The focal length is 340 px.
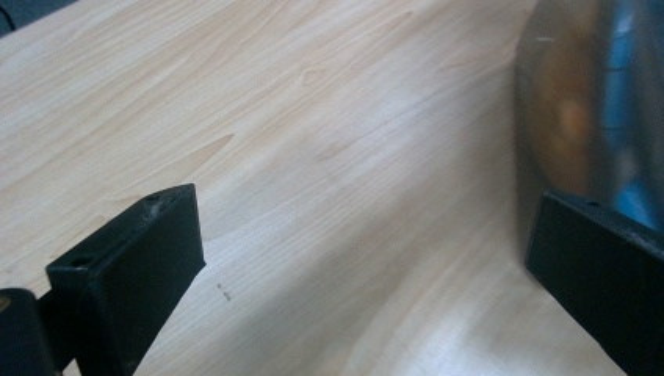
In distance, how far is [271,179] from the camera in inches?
8.84

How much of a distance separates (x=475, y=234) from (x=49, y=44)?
354 mm

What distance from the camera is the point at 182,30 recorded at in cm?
27.6

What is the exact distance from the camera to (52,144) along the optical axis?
239 millimetres

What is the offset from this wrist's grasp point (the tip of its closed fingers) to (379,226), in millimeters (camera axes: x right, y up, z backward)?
(20, -16, -98)

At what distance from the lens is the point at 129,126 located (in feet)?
0.797

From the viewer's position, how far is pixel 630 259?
63 mm

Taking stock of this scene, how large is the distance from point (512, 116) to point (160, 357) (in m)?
0.270

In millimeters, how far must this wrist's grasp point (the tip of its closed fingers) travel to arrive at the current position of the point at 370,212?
102

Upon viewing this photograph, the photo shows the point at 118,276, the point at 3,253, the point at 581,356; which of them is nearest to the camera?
the point at 118,276

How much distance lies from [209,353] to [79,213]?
4.98 inches

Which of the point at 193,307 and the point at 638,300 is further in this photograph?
the point at 193,307

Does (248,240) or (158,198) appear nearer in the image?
(158,198)

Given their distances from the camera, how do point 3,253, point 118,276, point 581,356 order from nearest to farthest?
1. point 118,276
2. point 581,356
3. point 3,253

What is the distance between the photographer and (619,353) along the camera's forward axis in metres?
0.066

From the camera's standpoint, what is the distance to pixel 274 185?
22.3 cm

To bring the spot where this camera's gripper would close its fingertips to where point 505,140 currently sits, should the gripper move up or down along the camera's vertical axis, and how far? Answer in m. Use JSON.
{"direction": "up", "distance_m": 0.040}

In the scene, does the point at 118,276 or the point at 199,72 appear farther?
the point at 199,72

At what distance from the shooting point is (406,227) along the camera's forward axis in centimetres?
21.0

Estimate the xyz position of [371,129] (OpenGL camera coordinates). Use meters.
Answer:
(0.028, 0.041, -0.237)

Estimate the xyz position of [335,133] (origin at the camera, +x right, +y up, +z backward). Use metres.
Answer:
(0.003, 0.038, -0.236)

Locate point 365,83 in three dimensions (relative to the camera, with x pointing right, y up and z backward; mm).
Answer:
(25, 77, -251)

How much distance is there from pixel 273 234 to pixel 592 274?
0.550ft

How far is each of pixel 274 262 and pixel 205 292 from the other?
43 millimetres

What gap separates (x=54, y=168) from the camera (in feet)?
0.761

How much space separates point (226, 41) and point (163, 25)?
58mm

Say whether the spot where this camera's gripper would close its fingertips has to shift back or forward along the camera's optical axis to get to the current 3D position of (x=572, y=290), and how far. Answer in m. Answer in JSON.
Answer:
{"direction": "back", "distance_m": 0.038}
